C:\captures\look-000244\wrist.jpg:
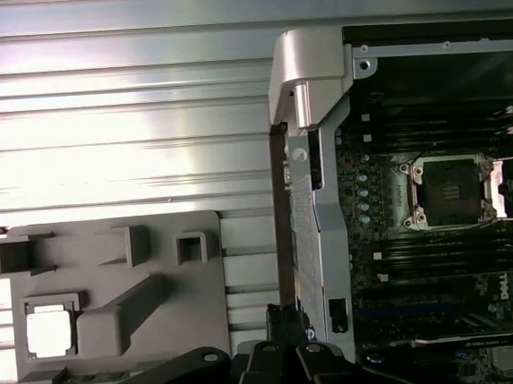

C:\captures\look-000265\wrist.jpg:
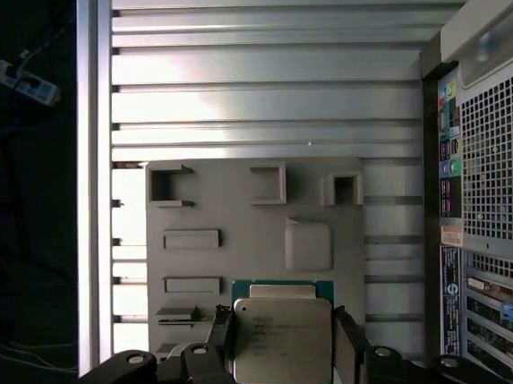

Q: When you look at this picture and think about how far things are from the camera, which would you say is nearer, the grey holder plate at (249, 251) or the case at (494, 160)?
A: case
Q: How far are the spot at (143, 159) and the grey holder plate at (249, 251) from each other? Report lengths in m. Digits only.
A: 0.144
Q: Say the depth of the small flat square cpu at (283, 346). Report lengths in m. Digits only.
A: 0.148
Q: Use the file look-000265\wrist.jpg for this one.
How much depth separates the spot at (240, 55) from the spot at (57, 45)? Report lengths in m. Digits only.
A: 0.878
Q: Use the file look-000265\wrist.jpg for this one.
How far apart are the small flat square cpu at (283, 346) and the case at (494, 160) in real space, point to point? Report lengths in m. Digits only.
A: 0.219
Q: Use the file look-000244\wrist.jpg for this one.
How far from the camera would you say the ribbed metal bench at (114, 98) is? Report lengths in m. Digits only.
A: 0.377
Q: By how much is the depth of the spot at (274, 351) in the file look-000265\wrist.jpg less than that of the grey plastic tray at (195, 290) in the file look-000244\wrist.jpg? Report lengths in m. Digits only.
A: 0.216
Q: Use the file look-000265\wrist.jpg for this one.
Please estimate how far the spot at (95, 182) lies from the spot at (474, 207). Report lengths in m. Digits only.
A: 0.359
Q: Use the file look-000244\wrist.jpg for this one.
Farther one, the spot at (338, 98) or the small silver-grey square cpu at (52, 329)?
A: small silver-grey square cpu at (52, 329)
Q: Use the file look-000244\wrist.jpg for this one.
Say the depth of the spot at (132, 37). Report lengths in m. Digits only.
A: 0.379
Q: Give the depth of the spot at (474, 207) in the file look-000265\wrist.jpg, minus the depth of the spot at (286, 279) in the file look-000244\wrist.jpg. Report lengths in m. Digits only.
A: -0.069
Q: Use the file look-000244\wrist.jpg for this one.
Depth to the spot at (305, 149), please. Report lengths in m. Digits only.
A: 0.221
